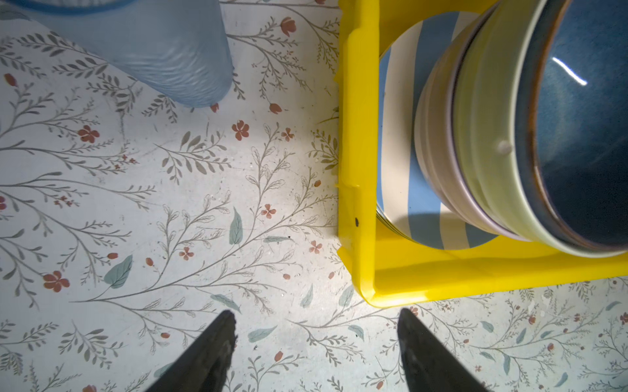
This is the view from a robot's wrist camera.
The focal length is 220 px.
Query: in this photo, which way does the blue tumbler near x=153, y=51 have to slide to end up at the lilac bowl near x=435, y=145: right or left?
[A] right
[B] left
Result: A
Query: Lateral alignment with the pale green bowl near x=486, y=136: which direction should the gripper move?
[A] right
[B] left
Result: A
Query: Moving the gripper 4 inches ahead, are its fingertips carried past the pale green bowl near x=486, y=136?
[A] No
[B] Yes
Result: B
